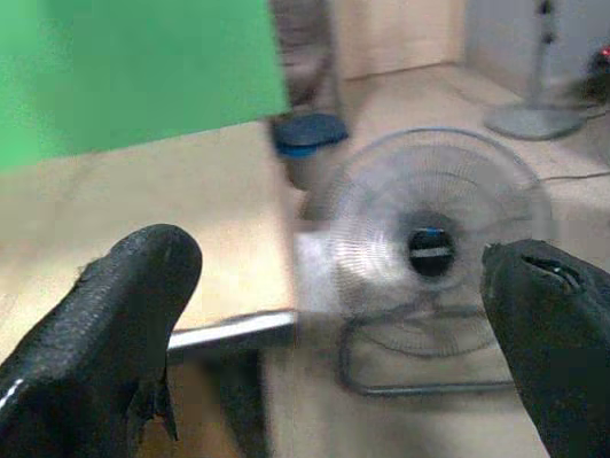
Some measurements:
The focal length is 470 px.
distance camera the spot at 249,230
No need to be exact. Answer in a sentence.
In this image, the depth of the spot at 249,230 is roughly 0.38m.
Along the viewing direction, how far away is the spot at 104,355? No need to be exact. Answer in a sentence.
The camera is separated from the spot at 104,355 by 0.06m.
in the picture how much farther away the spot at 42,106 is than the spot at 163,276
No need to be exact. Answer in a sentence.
The depth gap between the spot at 163,276 and the farther spot at 42,106 is 0.45m.
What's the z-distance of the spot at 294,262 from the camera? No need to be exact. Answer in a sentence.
The spot at 294,262 appears at a camera distance of 0.35m.
